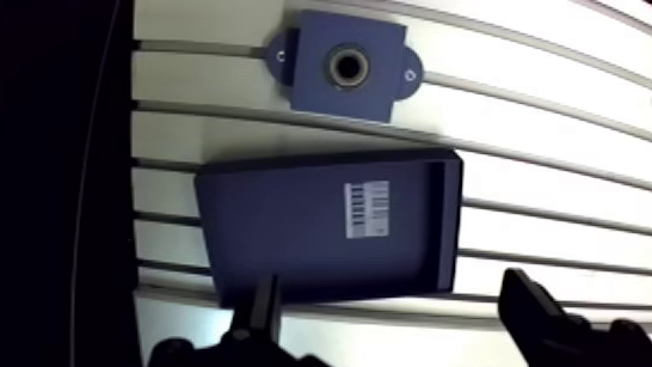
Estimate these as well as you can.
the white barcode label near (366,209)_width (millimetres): 37
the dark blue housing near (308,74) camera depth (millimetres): 313
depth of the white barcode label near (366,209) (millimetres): 382
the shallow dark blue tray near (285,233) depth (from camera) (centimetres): 39.4
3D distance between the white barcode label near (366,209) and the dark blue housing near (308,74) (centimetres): 12.5
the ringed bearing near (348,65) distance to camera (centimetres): 31.2
